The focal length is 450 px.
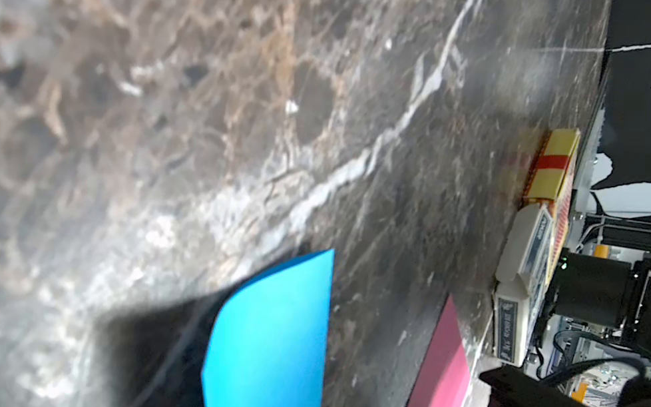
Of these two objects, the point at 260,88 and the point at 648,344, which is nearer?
the point at 260,88

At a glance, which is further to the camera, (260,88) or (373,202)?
(373,202)

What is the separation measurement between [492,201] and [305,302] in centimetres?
18.8

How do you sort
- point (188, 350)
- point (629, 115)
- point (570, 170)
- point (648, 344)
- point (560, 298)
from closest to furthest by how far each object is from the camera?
point (188, 350) → point (570, 170) → point (648, 344) → point (560, 298) → point (629, 115)

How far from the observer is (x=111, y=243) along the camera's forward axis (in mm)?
61

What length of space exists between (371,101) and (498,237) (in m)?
0.203

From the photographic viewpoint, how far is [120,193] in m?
0.061

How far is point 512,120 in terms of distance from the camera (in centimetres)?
27.7

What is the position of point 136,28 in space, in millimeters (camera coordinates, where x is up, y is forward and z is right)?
(23, 61, -26)

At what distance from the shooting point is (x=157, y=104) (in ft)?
0.216

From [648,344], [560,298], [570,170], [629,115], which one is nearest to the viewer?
[570,170]

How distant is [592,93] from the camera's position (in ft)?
1.960

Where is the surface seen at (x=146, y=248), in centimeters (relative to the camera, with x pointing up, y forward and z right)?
(-0.6, 6.7, -2.8)

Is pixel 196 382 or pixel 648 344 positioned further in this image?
pixel 648 344

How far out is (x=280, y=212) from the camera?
0.098 m

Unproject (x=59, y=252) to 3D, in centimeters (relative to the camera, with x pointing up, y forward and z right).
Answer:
(-0.6, 5.4, -3.6)

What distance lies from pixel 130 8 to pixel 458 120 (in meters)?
0.153

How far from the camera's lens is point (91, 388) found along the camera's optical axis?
6.0 centimetres

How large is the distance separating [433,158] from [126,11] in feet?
0.436

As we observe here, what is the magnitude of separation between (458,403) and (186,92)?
0.279 metres

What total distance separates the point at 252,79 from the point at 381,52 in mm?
53

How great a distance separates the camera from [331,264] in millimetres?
117

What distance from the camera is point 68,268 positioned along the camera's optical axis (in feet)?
0.180
